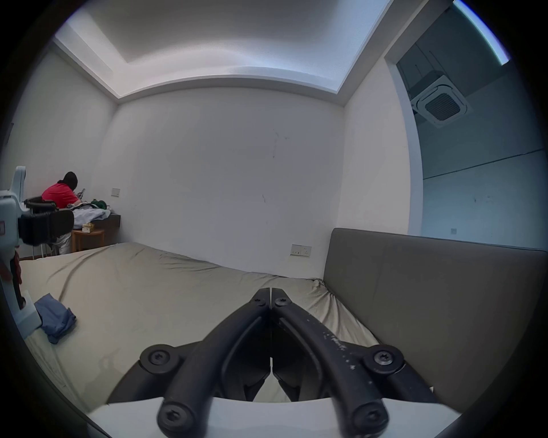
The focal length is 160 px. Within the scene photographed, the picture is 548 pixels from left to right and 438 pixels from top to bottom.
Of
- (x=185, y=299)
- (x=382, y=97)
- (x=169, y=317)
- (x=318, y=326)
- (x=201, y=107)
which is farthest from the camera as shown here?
(x=201, y=107)

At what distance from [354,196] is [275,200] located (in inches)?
25.74

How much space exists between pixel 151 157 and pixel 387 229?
213.5 cm

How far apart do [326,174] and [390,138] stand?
28.36 inches

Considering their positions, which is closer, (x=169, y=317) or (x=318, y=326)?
(x=318, y=326)

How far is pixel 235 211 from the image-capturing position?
136.9 centimetres

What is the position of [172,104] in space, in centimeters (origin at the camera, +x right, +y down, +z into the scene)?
(-120.0, -135.7, 133.2)

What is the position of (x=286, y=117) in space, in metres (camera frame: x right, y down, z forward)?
(0.120, -1.007, 1.400)

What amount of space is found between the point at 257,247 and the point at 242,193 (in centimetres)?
48.7

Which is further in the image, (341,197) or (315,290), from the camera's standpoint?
(341,197)

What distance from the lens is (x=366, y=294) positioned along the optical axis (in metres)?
0.69

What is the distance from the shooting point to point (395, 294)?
494 millimetres

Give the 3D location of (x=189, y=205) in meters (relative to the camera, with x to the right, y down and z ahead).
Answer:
(-0.778, -0.129, 1.347)

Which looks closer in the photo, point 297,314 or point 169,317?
point 297,314

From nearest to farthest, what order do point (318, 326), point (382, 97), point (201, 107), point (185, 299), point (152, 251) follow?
point (318, 326) → point (185, 299) → point (382, 97) → point (152, 251) → point (201, 107)

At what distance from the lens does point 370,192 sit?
0.93 m

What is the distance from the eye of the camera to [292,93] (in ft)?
4.61

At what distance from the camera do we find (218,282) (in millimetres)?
1000

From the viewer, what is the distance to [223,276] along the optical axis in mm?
1125

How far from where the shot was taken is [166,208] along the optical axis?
1.33 meters

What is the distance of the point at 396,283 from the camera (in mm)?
505

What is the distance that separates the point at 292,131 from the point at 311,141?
0.21 meters

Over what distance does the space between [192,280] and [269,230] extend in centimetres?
74.0
